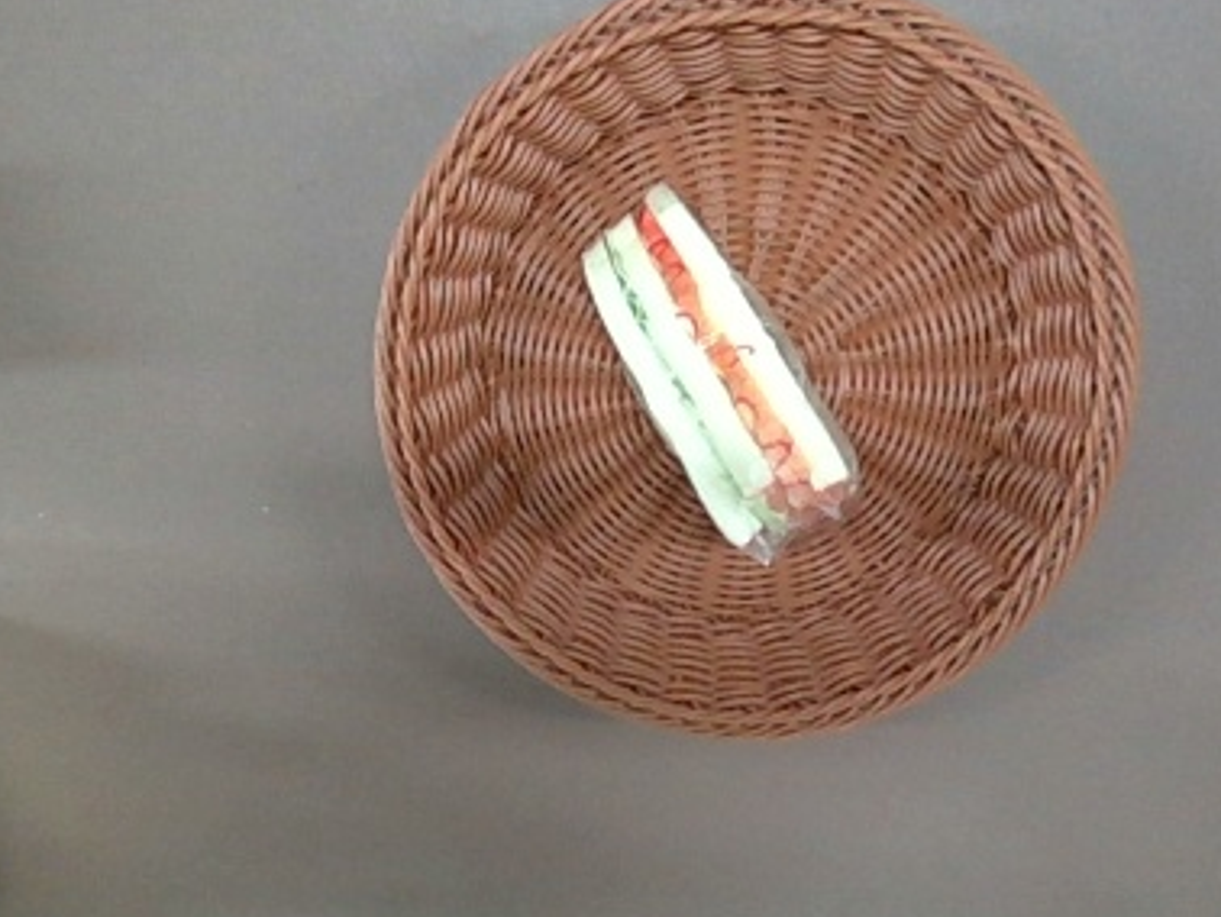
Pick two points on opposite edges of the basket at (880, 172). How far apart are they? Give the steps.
Physical size ≈ 28.9 cm
Edges: (379, 355), (1135, 355)
Size in the image = 1135 − 379 = 756 px
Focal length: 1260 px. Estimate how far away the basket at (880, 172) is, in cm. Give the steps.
Distance = focal length × physical size / size in the image = 1260 × 28.9 / 756 = 48.2 cm
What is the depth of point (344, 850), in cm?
61.7
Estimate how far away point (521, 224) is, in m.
0.507
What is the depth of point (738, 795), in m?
0.599
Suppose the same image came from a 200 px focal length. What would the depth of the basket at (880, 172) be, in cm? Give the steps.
Distance = focal length × physical size / size in the image = 200 × 28.9 / 756 = 7.6 cm
